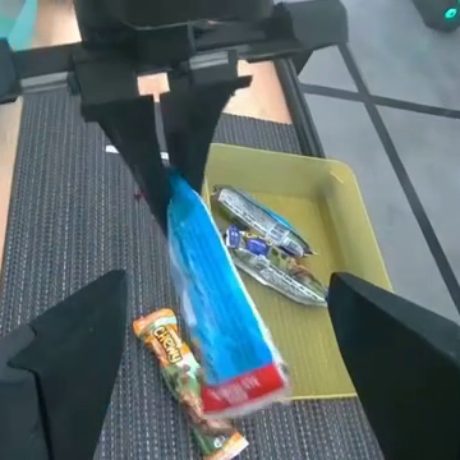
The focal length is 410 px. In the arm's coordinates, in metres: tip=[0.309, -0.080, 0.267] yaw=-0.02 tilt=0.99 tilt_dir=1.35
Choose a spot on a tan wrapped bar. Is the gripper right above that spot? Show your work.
Tan wrapped bar: at (188, 378)
Going straight down, the gripper lands at: (102, 439)
Error right in the image ~ 0.063 m
Error up in the image ~ 0.045 m
Image right, in the arm's axes = (cos(yaw), sin(yaw)) = (cos(-0.02), sin(-0.02)) = (1.000, -0.020)
Image up, in the arm's axes = (-sin(yaw), cos(yaw)) = (0.020, 1.000)
Move = error right * image right + error up * image up = 0.063 * (1.000, -0.020) + 0.045 * (0.020, 1.000) = (0.064, 0.044) m
Target = tip + move = (0.309, -0.080) + (0.064, 0.044) = (0.373, -0.036) m
Distance to move = sqrt(0.064**2 + 0.044**2) = 0.078 m
Lined up (within 0.02 m)? 0.078 >= 0.02, so no
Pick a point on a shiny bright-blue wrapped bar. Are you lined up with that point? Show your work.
Shiny bright-blue wrapped bar: at (216, 313)
Going straight down, the gripper lands at: (102, 439)
Error right in the image ~ 0.013 m
Error up in the image ~ 0.014 m
Image right, in the arm's axes = (cos(yaw), sin(yaw)) = (cos(-0.02), sin(-0.02)) = (1.000, -0.020)
Image up, in the arm's axes = (-sin(yaw), cos(yaw)) = (0.020, 1.000)
Move = error right * image right + error up * image up = 0.013 * (1.000, -0.020) + 0.014 * (0.020, 1.000) = (0.013, 0.014) m
Target = tip + move = (0.309, -0.080) + (0.013, 0.014) = (0.322, -0.066) m
Distance to move = sqrt(0.013**2 + 0.014**2) = 0.019 m
Lined up (within 0.02 m)? 0.019 < 0.02, so yes
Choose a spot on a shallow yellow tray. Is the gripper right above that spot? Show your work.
Shallow yellow tray: at (334, 211)
Going straight down, the gripper lands at: (102, 439)
Error right in the image ~ 0.238 m
Error up in the image ~ 0.248 m
Image right, in the arm's axes = (cos(yaw), sin(yaw)) = (cos(-0.02), sin(-0.02)) = (1.000, -0.020)
Image up, in the arm's axes = (-sin(yaw), cos(yaw)) = (0.020, 1.000)
Move = error right * image right + error up * image up = 0.238 * (1.000, -0.020) + 0.248 * (0.020, 1.000) = (0.243, 0.243) m
Target = tip + move = (0.309, -0.080) + (0.243, 0.243) = (0.552, 0.163) m
Distance to move = sqrt(0.243**2 + 0.243**2) = 0.344 m
Lined up (within 0.02 m)? 0.344 >= 0.02, so no
